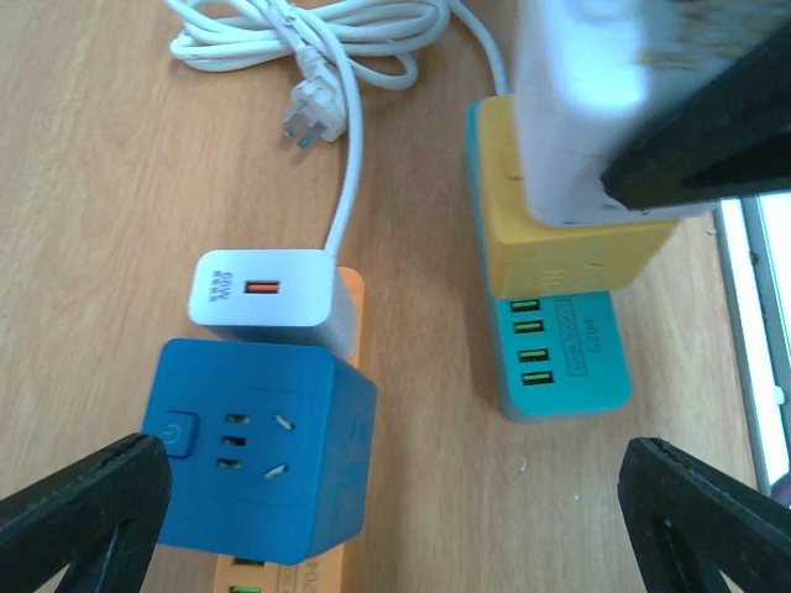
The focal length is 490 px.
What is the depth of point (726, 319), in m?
0.226
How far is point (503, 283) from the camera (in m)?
0.189
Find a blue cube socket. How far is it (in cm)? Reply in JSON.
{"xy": [265, 425], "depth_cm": 13.9}
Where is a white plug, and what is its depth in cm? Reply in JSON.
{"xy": [253, 295], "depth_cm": 16.6}
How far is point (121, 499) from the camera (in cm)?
7.9
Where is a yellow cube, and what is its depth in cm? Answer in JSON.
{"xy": [534, 260], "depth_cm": 16.9}
